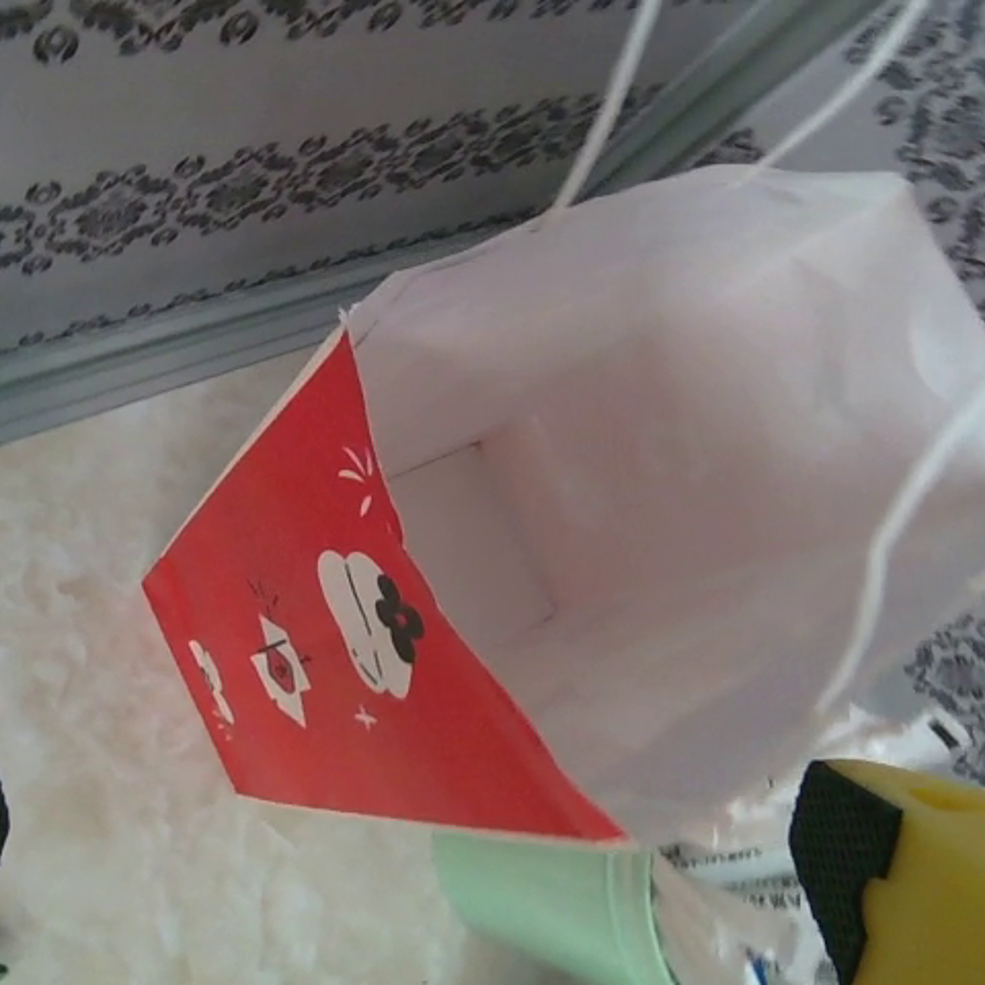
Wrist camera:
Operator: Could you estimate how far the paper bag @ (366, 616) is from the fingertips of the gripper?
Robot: 9.9cm
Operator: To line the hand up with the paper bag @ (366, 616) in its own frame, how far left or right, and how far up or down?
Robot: left: 0.8cm, down: 3.8cm
